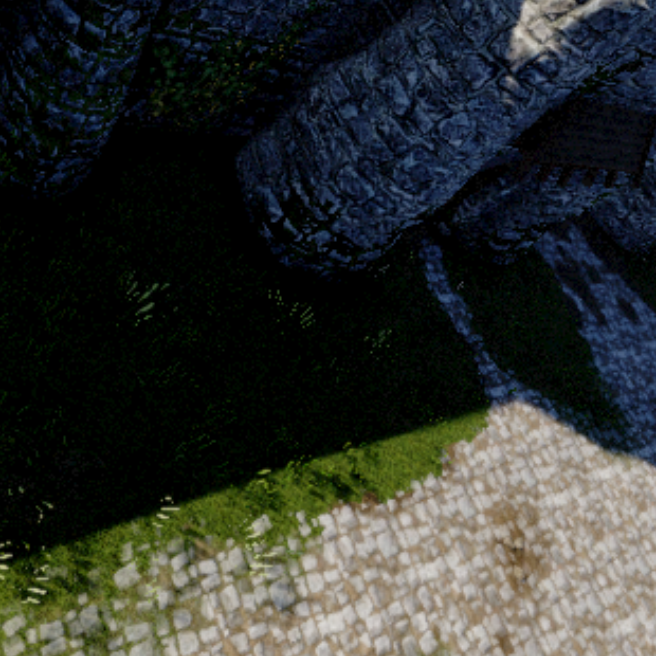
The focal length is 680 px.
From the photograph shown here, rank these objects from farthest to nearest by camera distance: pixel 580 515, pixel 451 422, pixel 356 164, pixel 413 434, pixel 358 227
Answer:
pixel 580 515 → pixel 451 422 → pixel 413 434 → pixel 358 227 → pixel 356 164

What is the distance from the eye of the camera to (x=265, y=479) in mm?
13360

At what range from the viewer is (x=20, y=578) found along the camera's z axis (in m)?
9.82

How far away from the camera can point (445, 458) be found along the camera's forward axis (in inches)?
673

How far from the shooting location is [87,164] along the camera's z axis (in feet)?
40.5

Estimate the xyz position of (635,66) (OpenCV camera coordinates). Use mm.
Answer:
(6459, -5714, 15264)

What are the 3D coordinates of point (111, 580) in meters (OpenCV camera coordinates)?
(-3.35, 3.72, 10.73)

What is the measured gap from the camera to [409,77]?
13.2 m

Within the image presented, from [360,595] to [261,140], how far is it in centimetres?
984

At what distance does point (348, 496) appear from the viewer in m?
14.6

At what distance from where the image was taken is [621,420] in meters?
23.9

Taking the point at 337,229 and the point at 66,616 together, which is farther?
the point at 337,229

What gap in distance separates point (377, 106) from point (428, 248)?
7739 mm

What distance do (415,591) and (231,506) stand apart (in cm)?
426

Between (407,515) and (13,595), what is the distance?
26.9ft

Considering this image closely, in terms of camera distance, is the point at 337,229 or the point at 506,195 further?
the point at 506,195

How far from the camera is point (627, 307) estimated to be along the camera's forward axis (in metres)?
28.6

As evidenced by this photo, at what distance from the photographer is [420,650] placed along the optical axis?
1428cm

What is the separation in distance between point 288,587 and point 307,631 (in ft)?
2.31

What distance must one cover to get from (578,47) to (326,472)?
30.0 feet

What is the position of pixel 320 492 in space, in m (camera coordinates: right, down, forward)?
(-0.30, 2.99, 14.14)

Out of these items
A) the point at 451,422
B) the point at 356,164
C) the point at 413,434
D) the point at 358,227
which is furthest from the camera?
the point at 451,422

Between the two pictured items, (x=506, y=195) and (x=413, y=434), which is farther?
(x=506, y=195)
